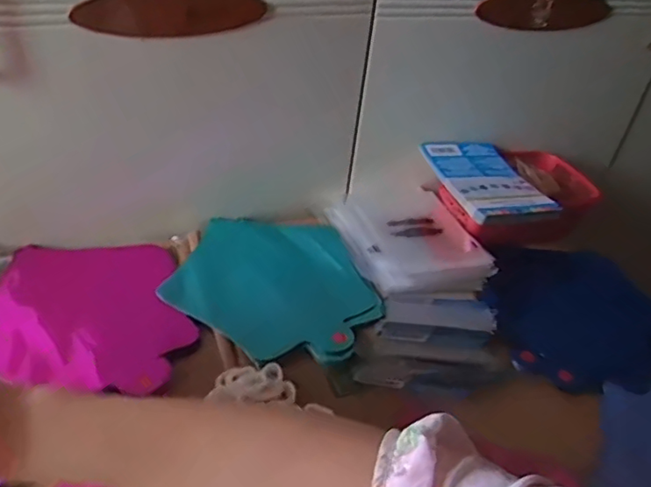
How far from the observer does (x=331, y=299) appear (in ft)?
2.32

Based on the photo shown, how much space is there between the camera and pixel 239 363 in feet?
2.02

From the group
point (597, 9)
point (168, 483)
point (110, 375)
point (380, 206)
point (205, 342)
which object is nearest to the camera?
point (168, 483)

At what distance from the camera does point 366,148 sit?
4.144 ft

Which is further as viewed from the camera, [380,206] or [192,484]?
[380,206]

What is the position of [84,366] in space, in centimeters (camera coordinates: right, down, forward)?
(-24.0, 12.3, 58.2)

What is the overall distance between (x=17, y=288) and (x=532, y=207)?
63.8 centimetres

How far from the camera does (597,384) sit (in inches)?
25.97

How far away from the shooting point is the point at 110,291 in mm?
668

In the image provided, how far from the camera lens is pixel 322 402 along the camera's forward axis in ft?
1.90

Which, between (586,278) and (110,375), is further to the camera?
(586,278)

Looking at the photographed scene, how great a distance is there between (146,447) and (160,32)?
1.450 feet

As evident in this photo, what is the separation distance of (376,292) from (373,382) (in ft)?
0.42

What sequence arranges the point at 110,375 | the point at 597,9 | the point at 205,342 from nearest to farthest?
the point at 110,375, the point at 205,342, the point at 597,9

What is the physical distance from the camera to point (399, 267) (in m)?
0.73

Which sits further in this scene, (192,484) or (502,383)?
(502,383)

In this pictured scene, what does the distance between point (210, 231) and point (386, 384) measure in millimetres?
329

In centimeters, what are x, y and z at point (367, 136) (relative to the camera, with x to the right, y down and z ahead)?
(9.0, -23.1, 125.7)

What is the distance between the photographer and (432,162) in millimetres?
858

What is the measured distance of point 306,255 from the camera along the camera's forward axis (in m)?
0.77

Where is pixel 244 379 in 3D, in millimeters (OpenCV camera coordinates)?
(-78, 130, 559)

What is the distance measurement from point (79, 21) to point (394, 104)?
69.8 centimetres

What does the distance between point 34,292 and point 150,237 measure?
15.9 cm
